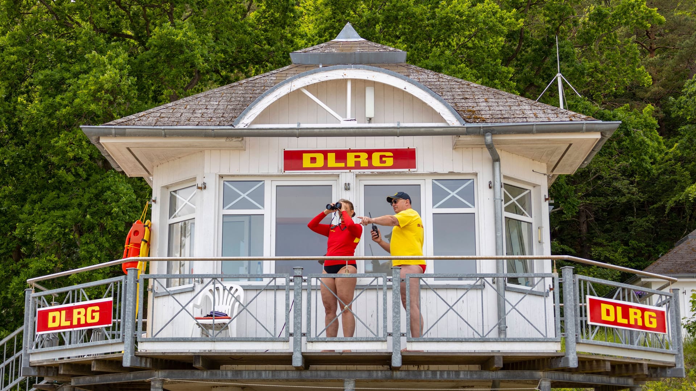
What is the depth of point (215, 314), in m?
10.898
